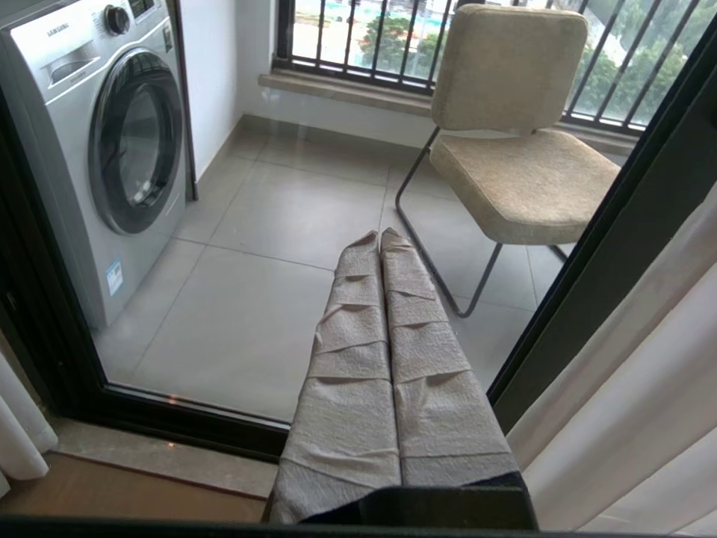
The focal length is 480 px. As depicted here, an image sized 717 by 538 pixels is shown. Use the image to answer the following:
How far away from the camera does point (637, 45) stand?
1.72 m

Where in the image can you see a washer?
(104,142)

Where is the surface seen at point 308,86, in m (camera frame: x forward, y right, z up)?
(1.850, -0.194, 0.704)

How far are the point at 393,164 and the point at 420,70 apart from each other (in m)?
0.37

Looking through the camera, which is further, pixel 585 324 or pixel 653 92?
pixel 653 92

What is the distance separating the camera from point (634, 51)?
173.0 cm

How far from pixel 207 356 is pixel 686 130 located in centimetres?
120.1

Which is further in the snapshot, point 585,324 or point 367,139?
point 367,139

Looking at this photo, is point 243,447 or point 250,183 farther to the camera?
point 250,183

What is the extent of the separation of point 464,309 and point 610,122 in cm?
99.3

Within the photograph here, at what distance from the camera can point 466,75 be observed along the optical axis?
1.53 metres

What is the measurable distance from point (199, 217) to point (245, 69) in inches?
24.07

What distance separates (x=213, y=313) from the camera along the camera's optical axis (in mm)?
1450

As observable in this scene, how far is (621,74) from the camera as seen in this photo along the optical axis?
177.4cm

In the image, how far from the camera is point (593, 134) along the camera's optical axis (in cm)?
187.6

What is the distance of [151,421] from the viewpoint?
1.21 m

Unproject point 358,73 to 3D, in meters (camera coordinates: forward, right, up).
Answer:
(1.883, -0.005, 0.763)

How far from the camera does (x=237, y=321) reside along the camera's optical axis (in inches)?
56.57
